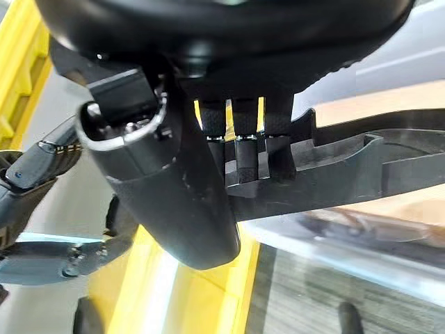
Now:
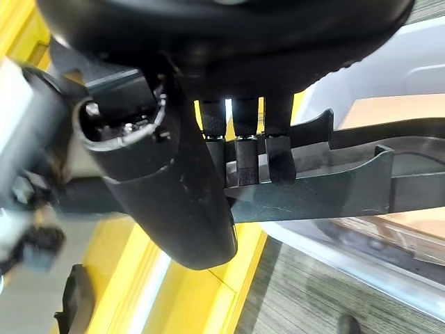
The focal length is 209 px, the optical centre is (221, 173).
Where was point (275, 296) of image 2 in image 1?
[278, 297]
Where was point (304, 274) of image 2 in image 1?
[301, 271]
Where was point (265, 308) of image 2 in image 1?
[271, 311]
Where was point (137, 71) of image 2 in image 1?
on the gripper
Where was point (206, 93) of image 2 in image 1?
on the gripper
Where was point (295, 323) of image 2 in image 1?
[301, 320]
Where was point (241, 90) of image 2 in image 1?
on the gripper
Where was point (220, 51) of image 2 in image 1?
on the gripper
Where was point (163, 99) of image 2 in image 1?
on the gripper
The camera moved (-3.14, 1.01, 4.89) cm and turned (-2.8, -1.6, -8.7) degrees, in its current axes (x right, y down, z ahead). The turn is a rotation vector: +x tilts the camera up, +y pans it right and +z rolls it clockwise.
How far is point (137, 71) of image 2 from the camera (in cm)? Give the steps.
In image 1: it moves with the camera, so can't triangulate
Depth ≈ 5.3 cm
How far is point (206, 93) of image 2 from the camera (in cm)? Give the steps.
In image 1: it moves with the camera, so can't triangulate
Depth ≈ 7.6 cm
